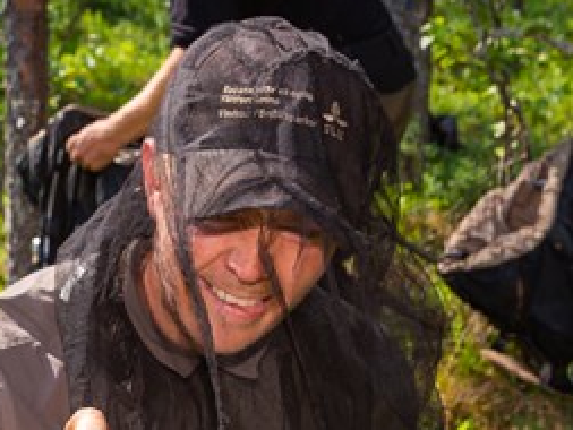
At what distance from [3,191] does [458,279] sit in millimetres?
2850

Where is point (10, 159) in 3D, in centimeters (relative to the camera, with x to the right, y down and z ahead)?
(-133, -27, 481)

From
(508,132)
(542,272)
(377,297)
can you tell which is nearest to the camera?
(377,297)

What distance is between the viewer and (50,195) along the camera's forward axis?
3542 mm

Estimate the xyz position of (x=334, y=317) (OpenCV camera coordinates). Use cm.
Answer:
(9, 20, 204)

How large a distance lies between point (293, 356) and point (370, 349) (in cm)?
19

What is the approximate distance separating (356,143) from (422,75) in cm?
537

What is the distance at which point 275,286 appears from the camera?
176 cm

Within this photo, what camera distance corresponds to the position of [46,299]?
6.64 feet

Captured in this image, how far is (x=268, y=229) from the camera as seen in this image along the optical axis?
5.69 ft

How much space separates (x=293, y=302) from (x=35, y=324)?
528mm

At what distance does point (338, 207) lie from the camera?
1.74m

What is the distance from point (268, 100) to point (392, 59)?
273 cm

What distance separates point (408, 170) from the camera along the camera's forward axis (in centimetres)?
674

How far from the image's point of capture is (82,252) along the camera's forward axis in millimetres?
1922

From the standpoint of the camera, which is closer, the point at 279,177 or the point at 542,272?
the point at 279,177

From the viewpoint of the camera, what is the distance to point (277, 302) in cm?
180

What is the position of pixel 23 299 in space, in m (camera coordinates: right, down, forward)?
(-0.53, 0.17, 2.01)

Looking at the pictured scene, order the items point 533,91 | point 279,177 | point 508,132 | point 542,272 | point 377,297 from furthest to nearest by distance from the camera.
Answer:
1. point 533,91
2. point 508,132
3. point 542,272
4. point 377,297
5. point 279,177

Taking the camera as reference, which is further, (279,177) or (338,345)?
(338,345)

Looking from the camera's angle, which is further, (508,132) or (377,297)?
(508,132)

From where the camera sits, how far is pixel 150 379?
6.09ft

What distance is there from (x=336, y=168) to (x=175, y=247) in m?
0.30
